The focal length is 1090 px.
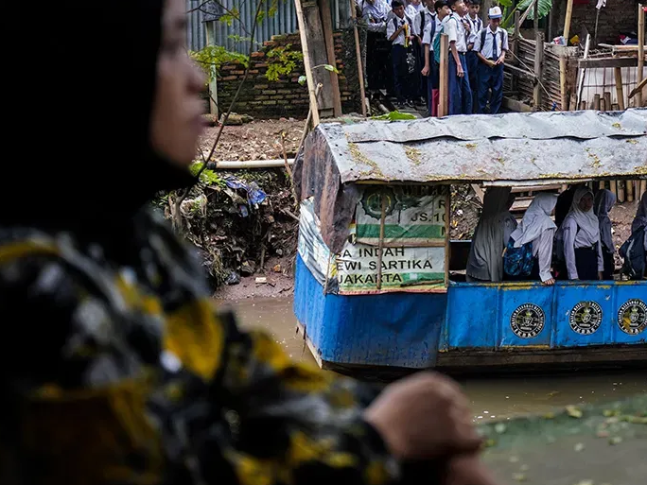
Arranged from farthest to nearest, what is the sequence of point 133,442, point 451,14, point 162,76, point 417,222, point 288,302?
point 451,14, point 288,302, point 417,222, point 162,76, point 133,442

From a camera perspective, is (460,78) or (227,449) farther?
(460,78)

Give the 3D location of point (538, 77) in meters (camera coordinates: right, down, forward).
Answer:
(3.46, -2.65, 17.42)

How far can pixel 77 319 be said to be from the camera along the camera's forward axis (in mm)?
1188

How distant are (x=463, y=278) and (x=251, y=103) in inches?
221

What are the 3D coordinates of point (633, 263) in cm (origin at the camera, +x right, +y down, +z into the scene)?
(301, 20, 1044)

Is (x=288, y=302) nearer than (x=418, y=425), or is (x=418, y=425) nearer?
(x=418, y=425)

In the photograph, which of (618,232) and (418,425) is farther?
(618,232)

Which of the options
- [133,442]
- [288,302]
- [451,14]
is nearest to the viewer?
[133,442]

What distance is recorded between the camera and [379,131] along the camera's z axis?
9.82 m

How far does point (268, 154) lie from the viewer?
14242mm

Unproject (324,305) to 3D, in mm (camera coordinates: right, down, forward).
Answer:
(15, 572, 9891)

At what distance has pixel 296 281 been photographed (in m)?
11.4

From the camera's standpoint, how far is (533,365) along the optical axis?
407 inches

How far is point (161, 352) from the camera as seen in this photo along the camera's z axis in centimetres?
130

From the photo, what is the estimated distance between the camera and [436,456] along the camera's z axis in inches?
58.3

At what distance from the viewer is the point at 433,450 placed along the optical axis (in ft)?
4.82

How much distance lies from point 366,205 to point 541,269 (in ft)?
5.92

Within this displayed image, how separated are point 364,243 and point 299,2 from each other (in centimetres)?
543

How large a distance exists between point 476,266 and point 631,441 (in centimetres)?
746

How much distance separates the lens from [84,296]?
121cm

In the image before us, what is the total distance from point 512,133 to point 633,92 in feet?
18.8

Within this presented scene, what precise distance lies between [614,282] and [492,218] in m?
1.29
